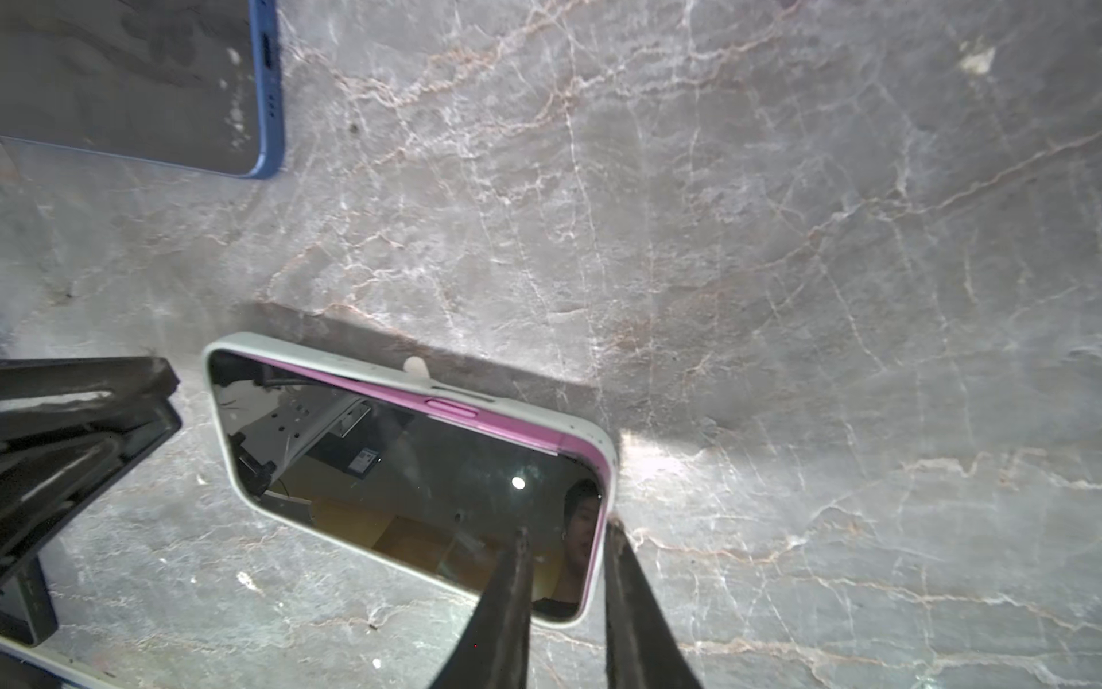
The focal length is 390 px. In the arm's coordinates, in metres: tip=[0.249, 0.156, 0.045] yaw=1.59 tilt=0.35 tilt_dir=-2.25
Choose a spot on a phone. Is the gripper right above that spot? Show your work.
Phone: at (411, 467)
Where the gripper would land: (586, 479)
Gap right in the picture ~ -0.064 m
Gap up in the picture ~ -0.007 m (measured parallel to the ground, though from here the point appears above the landing spot)
Picture right, in the arm's axes = (cos(yaw), sin(yaw)) = (cos(1.59), sin(1.59)) = (-0.019, 1.000)
Picture up, in the arm's axes = (-sin(yaw), cos(yaw)) = (-1.000, -0.019)
Move = gap right * picture right + gap up * picture up = -0.064 * (-0.019, 1.000) + (-0.007) * (-1.000, -0.019) = (0.008, -0.064) m
New position = tip + move = (0.249, 0.156) + (0.008, -0.064) = (0.257, 0.092) m
Length of the move = sqrt(0.008**2 + (-0.064)**2) = 0.064 m
Lined up (within 0.02 m)? 0.064 >= 0.02, so no
